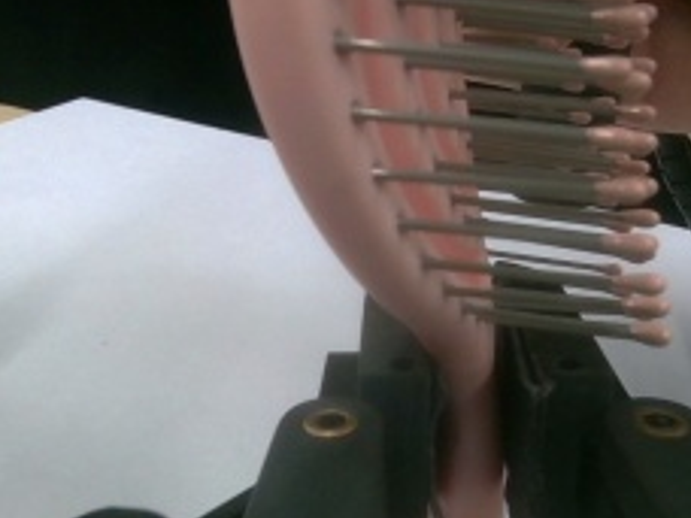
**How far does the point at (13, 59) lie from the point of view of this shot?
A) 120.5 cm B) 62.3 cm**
A

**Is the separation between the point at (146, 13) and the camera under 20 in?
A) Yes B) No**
B

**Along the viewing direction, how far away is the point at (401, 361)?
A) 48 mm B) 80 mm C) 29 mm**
B

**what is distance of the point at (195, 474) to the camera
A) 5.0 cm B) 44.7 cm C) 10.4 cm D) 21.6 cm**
D

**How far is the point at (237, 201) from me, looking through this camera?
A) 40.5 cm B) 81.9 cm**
A

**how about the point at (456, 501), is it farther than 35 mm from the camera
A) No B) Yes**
B

